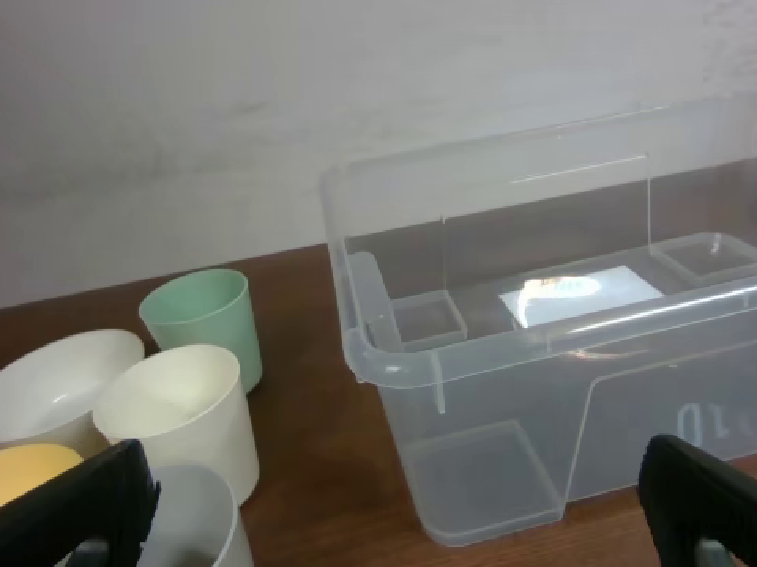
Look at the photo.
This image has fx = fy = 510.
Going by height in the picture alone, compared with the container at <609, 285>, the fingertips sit lower.
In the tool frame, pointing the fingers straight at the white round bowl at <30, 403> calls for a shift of 29.1 cm left and 18.6 cm down.
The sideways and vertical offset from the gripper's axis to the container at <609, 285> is 18.0 cm right and 12.5 cm down.
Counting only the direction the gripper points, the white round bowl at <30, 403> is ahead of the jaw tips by 24.4 cm.
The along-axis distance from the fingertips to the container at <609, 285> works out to 33.1 cm.
